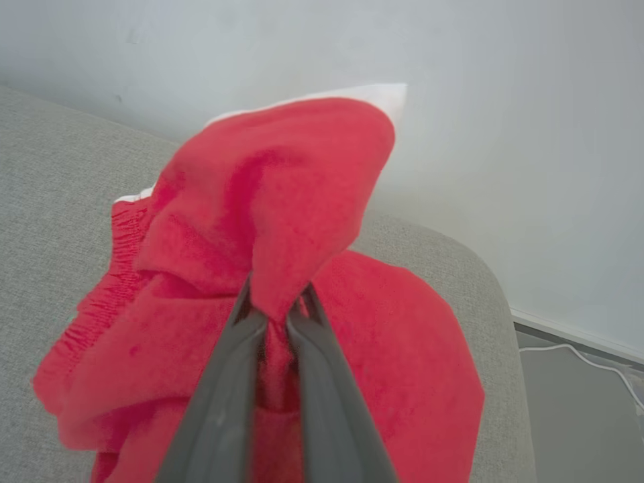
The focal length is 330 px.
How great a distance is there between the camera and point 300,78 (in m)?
0.371

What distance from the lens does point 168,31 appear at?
12.81 inches

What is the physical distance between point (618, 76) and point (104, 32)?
0.537 metres

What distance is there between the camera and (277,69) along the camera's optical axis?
36.3 centimetres

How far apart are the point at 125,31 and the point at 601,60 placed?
1.593 ft

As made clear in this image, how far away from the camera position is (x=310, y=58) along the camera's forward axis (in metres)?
0.351

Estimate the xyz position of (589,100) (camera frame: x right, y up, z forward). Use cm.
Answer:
(28.7, 15.2, 37.1)

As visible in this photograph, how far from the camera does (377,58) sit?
34.9 centimetres

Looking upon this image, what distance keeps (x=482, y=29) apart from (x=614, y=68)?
14.3 cm

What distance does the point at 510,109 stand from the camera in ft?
1.267

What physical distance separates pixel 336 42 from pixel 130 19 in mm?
214

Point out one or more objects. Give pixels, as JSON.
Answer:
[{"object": "white cord", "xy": [634, 396]}, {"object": "red garment", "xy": [276, 181]}]

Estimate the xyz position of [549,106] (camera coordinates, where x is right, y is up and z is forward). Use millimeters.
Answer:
(249, 148, 381)

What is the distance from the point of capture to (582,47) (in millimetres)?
327

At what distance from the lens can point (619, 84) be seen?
35.4 centimetres
